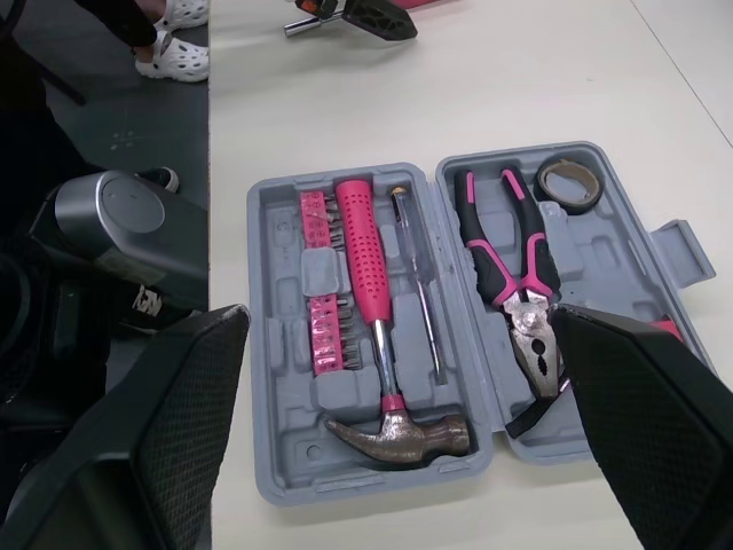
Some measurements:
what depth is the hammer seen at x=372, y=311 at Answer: Approx. 25.8 cm
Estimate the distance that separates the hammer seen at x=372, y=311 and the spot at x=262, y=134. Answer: Approx. 18.0 cm
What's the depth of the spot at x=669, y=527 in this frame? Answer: Approx. 6.5 cm
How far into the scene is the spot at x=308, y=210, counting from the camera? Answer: Approx. 29.1 cm
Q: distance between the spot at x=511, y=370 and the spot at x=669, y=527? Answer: Approx. 18.0 cm
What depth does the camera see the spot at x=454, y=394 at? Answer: Approx. 24.3 cm
